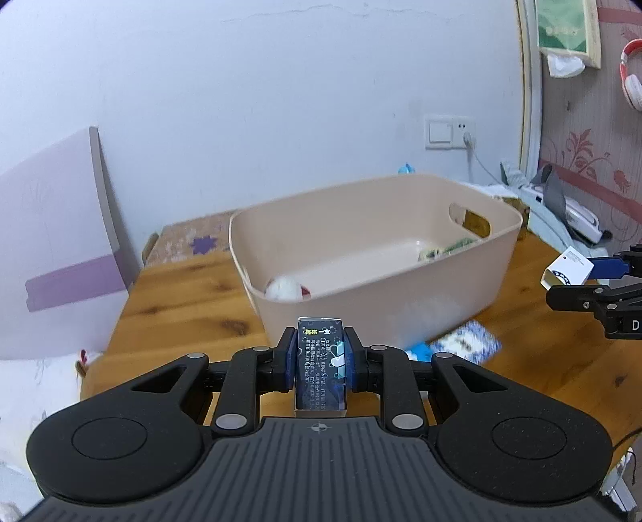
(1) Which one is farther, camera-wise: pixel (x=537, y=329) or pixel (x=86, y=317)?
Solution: Pixel (x=86, y=317).
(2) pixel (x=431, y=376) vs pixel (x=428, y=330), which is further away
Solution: Pixel (x=428, y=330).
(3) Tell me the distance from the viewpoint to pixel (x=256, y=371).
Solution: 3.4in.
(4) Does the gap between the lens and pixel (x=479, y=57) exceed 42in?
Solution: No.
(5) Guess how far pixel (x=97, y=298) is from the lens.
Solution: 22.2in.
